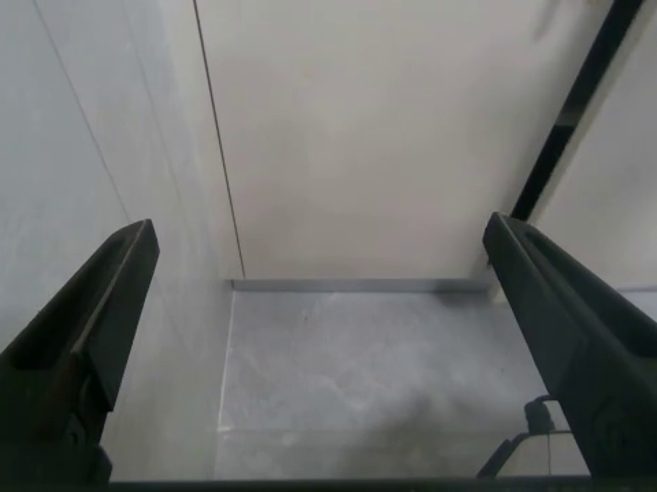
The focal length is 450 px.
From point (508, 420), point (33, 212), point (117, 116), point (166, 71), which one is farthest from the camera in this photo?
point (508, 420)

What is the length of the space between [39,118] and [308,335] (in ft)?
2.052

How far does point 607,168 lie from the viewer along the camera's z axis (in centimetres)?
59.7

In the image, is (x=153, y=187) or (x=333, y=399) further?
(x=333, y=399)

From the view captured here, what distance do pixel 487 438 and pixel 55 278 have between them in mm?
658

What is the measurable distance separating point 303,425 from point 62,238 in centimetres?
54.4

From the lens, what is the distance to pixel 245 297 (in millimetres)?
819

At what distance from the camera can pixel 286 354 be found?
759 millimetres

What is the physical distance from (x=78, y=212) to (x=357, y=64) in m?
0.324

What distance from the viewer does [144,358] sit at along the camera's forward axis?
36.8 cm

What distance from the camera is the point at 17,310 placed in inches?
7.74

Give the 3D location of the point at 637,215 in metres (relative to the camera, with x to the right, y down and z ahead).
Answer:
(0.431, -0.043, 0.669)

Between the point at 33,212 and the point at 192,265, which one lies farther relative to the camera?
the point at 192,265

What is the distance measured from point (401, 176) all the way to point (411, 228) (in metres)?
0.098

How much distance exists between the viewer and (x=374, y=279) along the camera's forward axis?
81.2 centimetres

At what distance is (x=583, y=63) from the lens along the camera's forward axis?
48.5cm

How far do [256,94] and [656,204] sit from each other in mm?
561

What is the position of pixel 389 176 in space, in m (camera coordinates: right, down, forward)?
(0.075, -0.088, 0.581)

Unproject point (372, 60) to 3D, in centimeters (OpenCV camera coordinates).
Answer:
(4.4, -18.8, 46.3)

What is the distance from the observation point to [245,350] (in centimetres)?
75.6

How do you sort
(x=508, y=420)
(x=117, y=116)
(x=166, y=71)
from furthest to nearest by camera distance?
(x=508, y=420), (x=166, y=71), (x=117, y=116)

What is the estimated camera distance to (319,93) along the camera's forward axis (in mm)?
487

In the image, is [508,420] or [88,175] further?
[508,420]
